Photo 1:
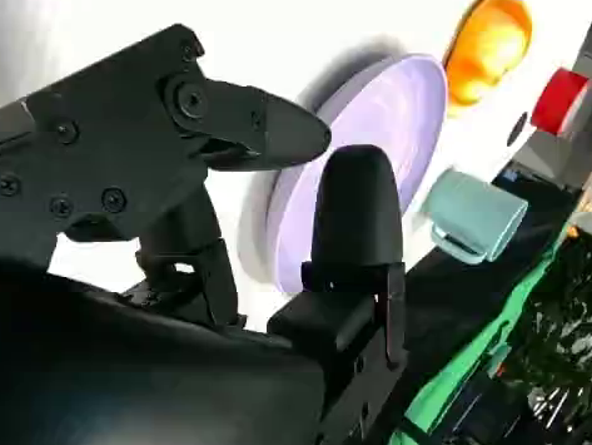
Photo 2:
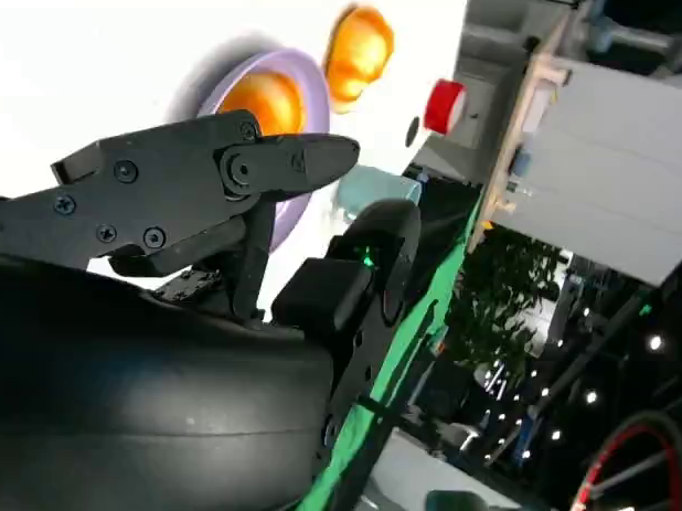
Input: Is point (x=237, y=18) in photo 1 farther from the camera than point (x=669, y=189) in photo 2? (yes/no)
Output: no
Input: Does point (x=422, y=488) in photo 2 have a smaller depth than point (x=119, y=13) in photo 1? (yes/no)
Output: no
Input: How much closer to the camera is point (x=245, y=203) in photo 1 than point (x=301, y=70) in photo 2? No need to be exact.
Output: 8 cm
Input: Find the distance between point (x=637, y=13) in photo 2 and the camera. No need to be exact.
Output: 205 cm
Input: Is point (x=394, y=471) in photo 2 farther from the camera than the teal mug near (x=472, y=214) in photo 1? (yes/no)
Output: yes
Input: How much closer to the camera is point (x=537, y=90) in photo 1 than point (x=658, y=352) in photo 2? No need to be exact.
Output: 368 cm
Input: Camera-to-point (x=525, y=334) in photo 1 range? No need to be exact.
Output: 408 cm
